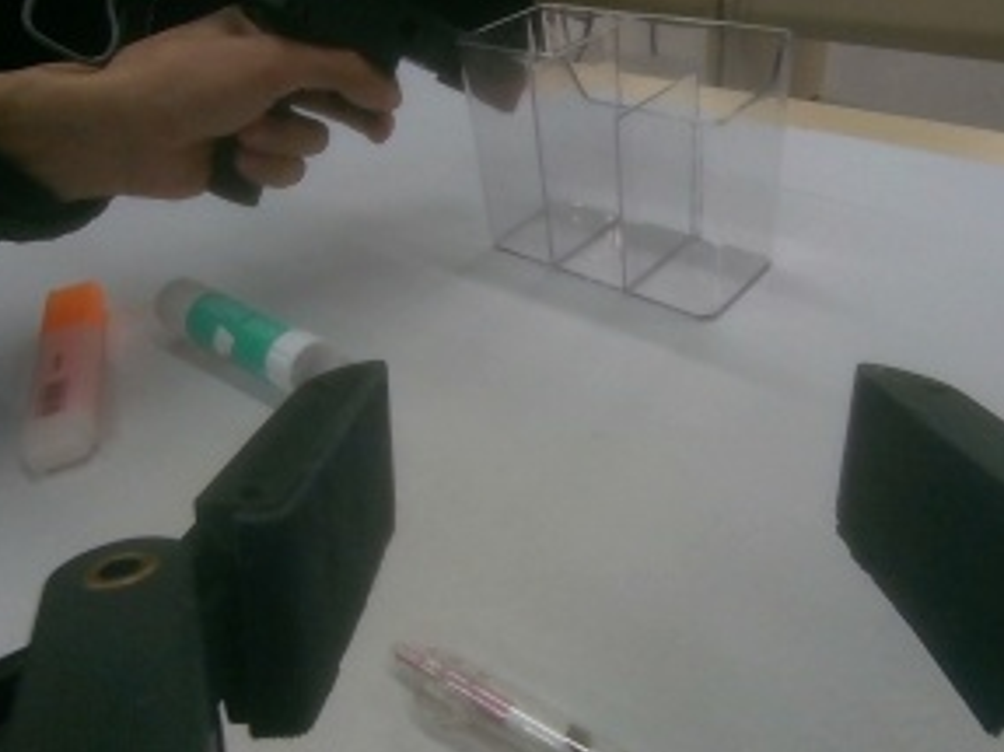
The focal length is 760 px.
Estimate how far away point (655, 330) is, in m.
0.318
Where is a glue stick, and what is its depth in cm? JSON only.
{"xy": [274, 351], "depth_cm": 29.2}
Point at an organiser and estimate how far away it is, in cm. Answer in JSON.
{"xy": [568, 71], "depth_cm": 28.9}
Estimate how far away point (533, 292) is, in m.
0.349
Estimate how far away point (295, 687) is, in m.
0.070
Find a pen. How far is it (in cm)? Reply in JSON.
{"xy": [463, 694], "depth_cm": 19.6}
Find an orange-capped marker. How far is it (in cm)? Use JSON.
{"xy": [61, 421], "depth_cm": 28.5}
